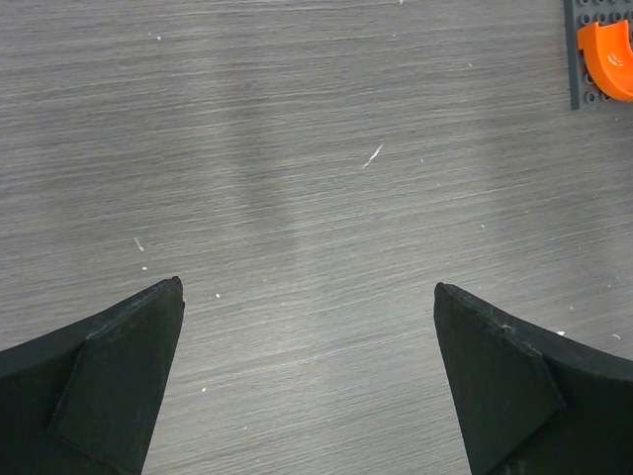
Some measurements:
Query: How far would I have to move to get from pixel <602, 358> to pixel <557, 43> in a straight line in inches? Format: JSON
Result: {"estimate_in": 14.5}
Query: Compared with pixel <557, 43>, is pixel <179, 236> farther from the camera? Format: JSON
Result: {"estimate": false}
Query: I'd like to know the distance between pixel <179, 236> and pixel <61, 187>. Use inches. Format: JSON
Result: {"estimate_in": 3.3}
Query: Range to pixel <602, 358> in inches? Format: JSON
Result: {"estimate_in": 3.2}
